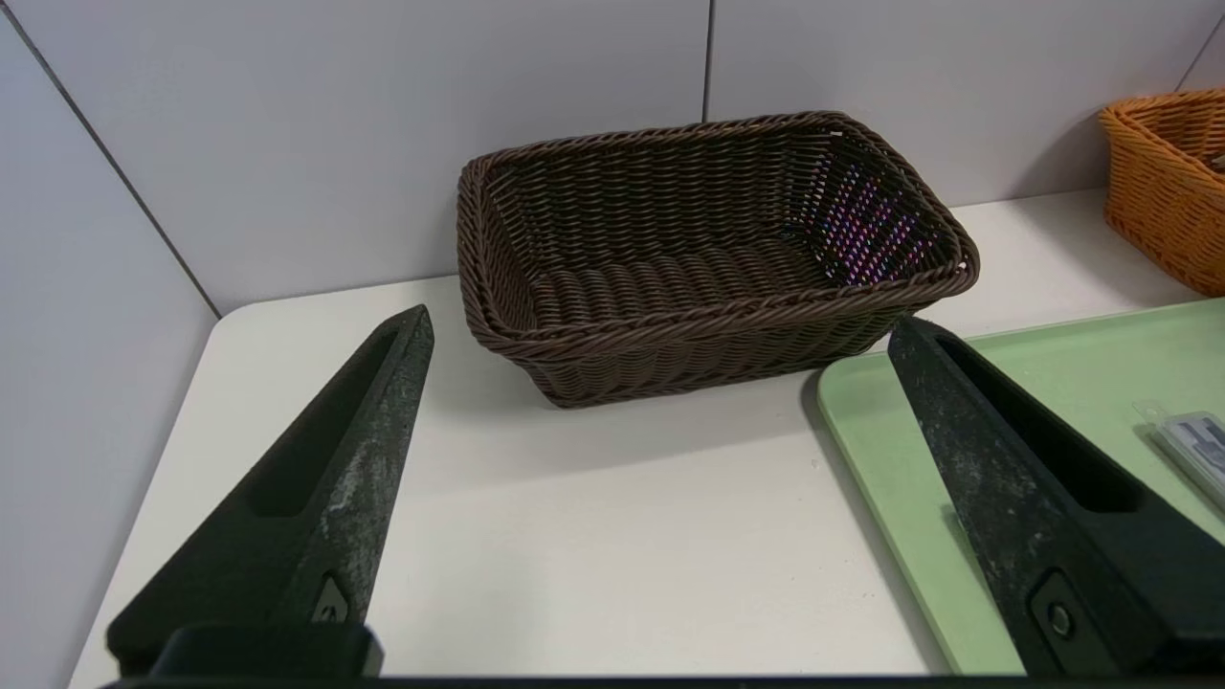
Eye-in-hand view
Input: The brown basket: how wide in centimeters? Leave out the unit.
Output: 19.1
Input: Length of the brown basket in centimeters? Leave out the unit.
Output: 29.9
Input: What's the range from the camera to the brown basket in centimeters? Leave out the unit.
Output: 37.2
